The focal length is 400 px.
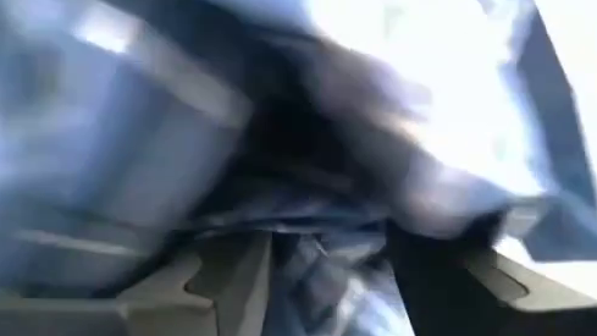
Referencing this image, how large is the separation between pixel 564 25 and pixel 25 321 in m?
0.257

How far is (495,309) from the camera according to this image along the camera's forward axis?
6.2 centimetres

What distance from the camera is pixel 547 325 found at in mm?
52

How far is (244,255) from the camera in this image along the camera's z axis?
0.075 meters

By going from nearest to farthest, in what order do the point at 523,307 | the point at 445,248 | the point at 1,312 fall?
the point at 1,312
the point at 523,307
the point at 445,248

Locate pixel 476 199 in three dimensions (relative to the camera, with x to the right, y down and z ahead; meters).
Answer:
(0.032, 0.006, 0.073)

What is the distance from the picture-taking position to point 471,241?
78 millimetres

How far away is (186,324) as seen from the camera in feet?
0.170

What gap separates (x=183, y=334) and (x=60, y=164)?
36mm

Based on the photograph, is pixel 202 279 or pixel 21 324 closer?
pixel 21 324

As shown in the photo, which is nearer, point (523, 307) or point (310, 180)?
point (523, 307)

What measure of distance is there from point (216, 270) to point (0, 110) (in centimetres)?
4.4

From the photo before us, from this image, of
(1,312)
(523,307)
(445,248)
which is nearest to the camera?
(1,312)

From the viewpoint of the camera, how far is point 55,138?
0.063 meters

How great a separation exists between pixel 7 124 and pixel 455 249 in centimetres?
8.2

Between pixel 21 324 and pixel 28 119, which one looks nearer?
pixel 21 324

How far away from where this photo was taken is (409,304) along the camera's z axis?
0.097 m

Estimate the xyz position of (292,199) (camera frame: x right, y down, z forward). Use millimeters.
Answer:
(-1, 7, 83)

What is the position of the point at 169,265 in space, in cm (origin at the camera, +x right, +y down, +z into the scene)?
(-2.3, 1.7, 6.9)

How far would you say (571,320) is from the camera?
0.157 feet

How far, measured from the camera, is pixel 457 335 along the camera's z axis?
0.245ft
